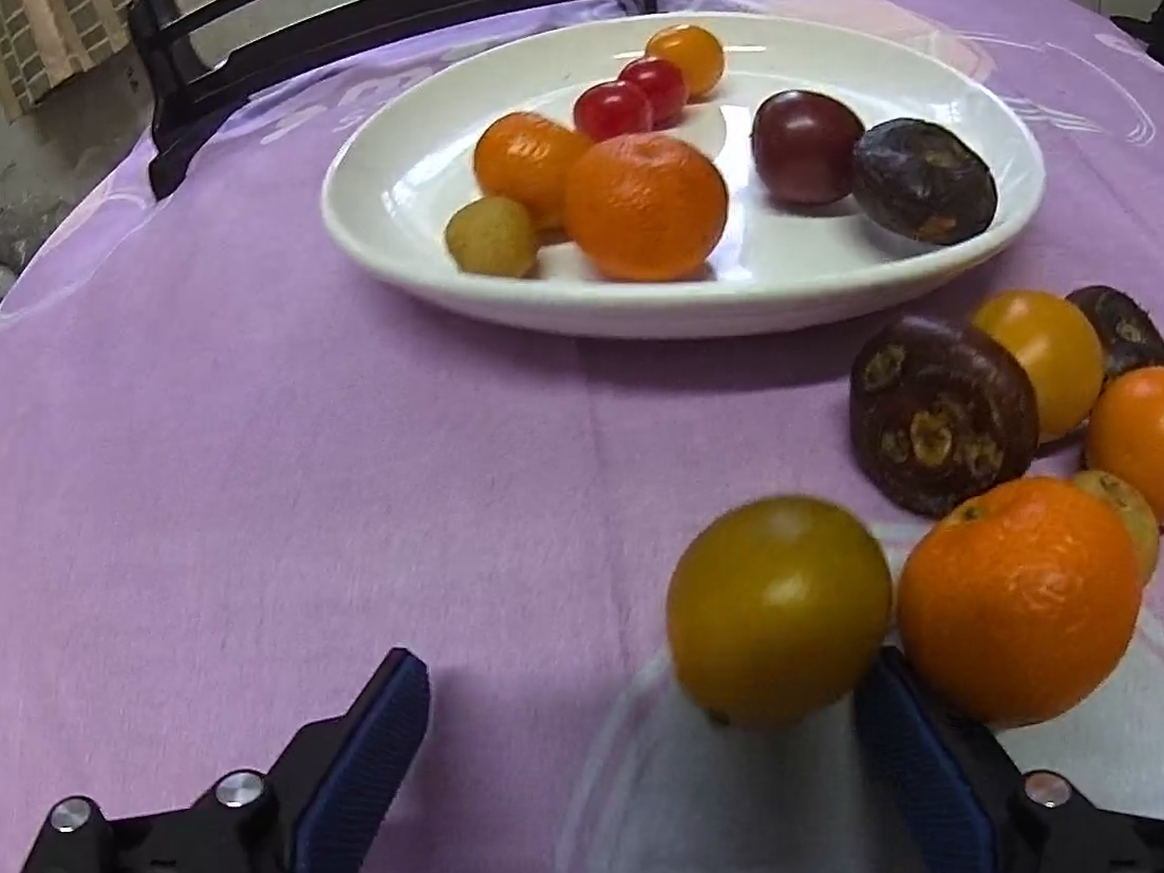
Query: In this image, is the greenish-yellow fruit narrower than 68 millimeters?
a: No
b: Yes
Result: b
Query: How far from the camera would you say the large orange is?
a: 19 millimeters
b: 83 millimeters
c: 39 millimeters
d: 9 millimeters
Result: b
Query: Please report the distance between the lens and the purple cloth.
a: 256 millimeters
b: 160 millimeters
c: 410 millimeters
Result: b
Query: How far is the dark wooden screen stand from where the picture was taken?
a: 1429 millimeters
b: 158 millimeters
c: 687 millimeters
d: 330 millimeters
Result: d
